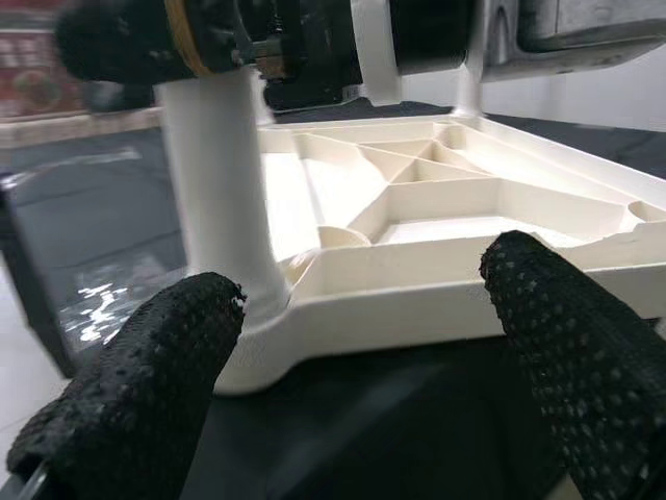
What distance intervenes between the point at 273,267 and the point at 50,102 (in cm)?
111.6

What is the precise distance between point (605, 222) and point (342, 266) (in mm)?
186

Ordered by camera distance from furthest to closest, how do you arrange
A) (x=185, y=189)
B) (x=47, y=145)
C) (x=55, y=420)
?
(x=47, y=145) > (x=185, y=189) > (x=55, y=420)

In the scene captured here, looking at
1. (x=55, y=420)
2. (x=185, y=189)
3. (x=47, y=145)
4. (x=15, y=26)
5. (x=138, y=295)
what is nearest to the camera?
(x=55, y=420)

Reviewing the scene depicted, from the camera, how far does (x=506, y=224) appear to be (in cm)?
31.7

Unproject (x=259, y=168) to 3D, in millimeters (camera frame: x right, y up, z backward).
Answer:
(-33, 31, -173)

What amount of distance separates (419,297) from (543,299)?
0.369 ft

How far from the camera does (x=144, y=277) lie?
29.2 centimetres

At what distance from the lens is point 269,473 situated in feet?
0.51

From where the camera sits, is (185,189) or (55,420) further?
(185,189)

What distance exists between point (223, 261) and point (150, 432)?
4.70 inches

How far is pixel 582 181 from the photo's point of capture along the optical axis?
1.076 feet

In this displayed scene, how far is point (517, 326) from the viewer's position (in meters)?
0.08

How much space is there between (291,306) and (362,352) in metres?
0.04

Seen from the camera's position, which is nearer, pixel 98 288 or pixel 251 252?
pixel 251 252

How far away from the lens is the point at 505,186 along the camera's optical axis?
323mm

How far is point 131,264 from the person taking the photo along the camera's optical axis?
0.31 metres

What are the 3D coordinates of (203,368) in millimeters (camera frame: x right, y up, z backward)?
(-25, -23, -77)

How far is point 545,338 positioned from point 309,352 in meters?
0.14

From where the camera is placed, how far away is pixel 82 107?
1048 mm

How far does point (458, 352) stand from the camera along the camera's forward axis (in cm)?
20.6

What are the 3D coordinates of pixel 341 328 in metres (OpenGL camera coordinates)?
(0.001, -0.038, -0.192)

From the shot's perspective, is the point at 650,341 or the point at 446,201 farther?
the point at 446,201
